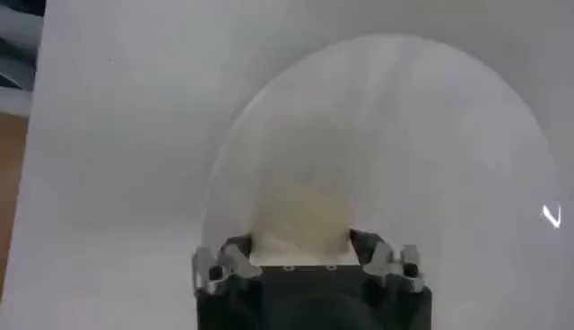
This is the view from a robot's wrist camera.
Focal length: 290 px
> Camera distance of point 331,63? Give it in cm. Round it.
22 cm
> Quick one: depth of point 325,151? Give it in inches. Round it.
9 in
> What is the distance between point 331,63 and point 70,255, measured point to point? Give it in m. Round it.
0.24 m
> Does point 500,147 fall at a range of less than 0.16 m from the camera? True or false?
false
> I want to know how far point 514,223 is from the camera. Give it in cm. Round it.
27 cm
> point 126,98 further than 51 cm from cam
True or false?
false
